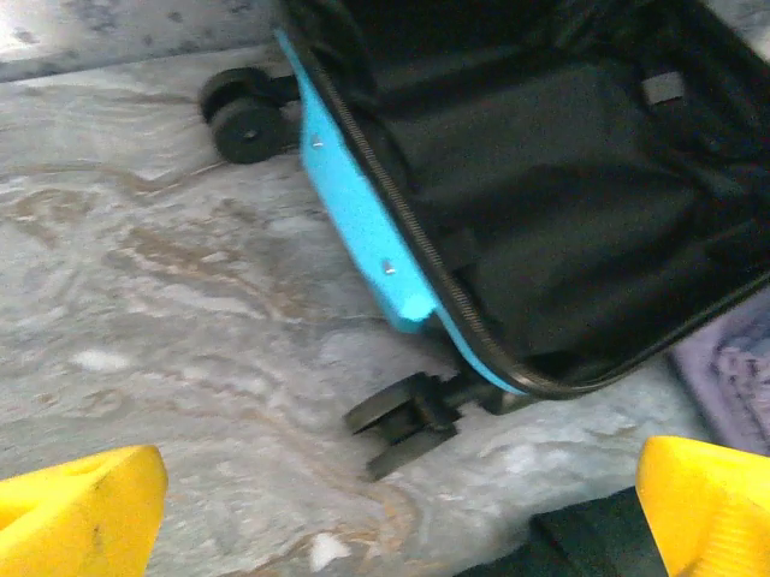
How far and in which direction is the black wheel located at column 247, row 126 from the gripper's fingertips? Give it as x, y, z in m using camera axes x right, y down, z forward. Answer: (-0.105, -0.153, 0.247)
The camera defines the axes x right, y down, z forward. What's the position of the luggage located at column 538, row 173 relative to it in m? Answer: (0.116, -0.091, 0.372)
